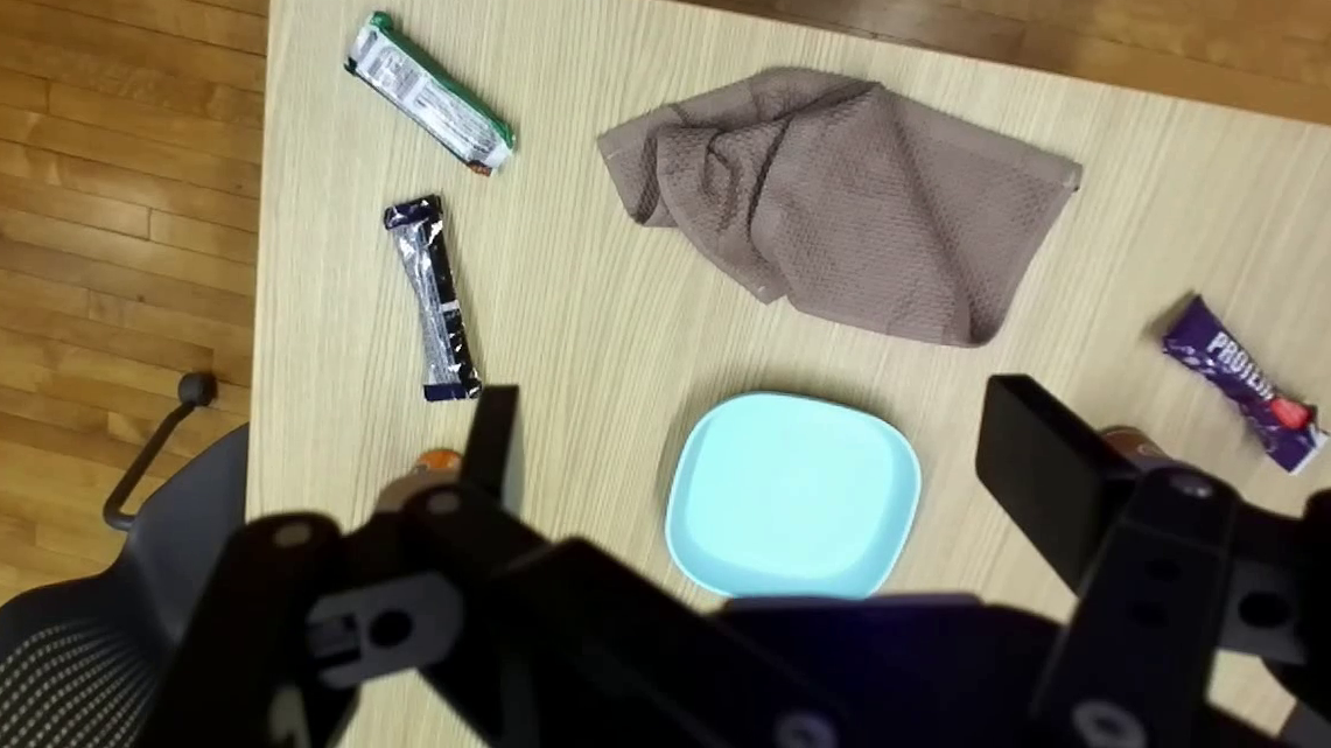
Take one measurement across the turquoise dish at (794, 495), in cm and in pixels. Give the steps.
Actual size ≈ 18.7 cm
Opposite edges: (676, 474), (908, 530)
Size in pixels = √((908 - 676)² + (530 - 474)²) = 239 px
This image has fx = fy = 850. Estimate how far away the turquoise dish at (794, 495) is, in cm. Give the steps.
Distance = focal length × actual size / size in pixels = 850 × 18.7 / 239 = 66.5 cm
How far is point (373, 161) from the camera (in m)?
0.640
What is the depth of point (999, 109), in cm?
58.5
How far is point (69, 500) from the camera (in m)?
1.678
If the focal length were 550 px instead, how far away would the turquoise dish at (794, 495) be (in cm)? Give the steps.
Distance = focal length × actual size / size in pixels = 550 × 18.7 / 239 = 43.0 cm
